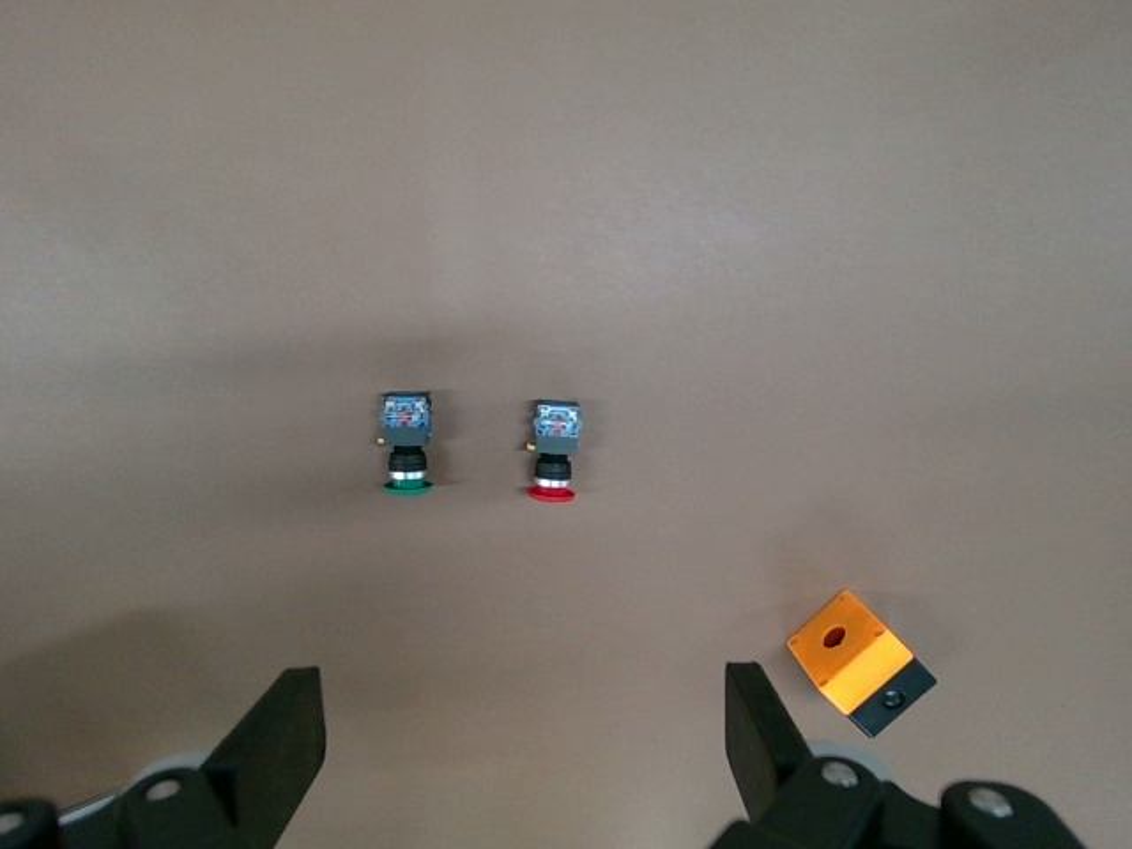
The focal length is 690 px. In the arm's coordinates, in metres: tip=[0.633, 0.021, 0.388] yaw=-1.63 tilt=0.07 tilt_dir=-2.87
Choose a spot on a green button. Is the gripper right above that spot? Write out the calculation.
Green button: pixel (407, 444)
Spot straight below the gripper: (539, 416)
Error right in the picture ≈ -0.101 m
Error up in the picture ≈ -0.019 m
Picture right, in the arm's axes = (cos(yaw), sin(yaw)) = (cos(-1.63), sin(-1.63)) = (-0.059, -0.998)
Picture up, in the arm's axes = (-sin(yaw), cos(yaw)) = (0.998, -0.059)
Move = error right · picture right + error up · picture up = -0.101 · (-0.059, -0.998) + (-0.019) · (0.998, -0.059) = (-0.013, 0.102) m
Target = tip + move = (0.633, 0.021) + (-0.013, 0.102) = (0.620, 0.123) m
Length of the move = √((-0.013)² + 0.102²) = 0.103 m
Lined up (within 0.02 m)? 0.103 ≥ 0.02, so no
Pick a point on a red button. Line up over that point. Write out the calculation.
Red button: pixel (554, 448)
Spot straight below the gripper: (539, 416)
Error right in the picture ≈ 0.011 m
Error up in the picture ≈ -0.024 m
Picture right, in the arm's axes = (cos(yaw), sin(yaw)) = (cos(-1.63), sin(-1.63)) = (-0.059, -0.998)
Picture up, in the arm's axes = (-sin(yaw), cos(yaw)) = (0.998, -0.059)
Move = error right · picture right + error up · picture up = 0.011 · (-0.059, -0.998) + (-0.024) · (0.998, -0.059) = (-0.025, -0.010) m
Target = tip + move = (0.633, 0.021) + (-0.025, -0.010) = (0.608, 0.011) m
Length of the move = √((-0.025)² + (-0.010)²) = 0.027 m
Lined up to begin with (within 0.02 m)? 0.027 ≥ 0.02, so no
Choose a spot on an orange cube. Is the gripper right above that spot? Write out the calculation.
Orange cube: pixel (856, 657)
Spot straight below the gripper: (539, 416)
Error right in the picture ≈ 0.243 m
Error up in the picture ≈ -0.186 m
Picture right, in the arm's axes = (cos(yaw), sin(yaw)) = (cos(-1.63), sin(-1.63)) = (-0.059, -0.998)
Picture up, in the arm's axes = (-sin(yaw), cos(yaw)) = (0.998, -0.059)
Move = error right · picture right + error up · picture up = 0.243 · (-0.059, -0.998) + (-0.186) · (0.998, -0.059) = (-0.200, -0.232) m
Target = tip + move = (0.633, 0.021) + (-0.200, -0.232) = (0.433, -0.211) m
Length of the move = √((-0.200)² + (-0.232)²) = 0.306 m
Lined up (within 0.02 m)? 0.306 ≥ 0.02, so no
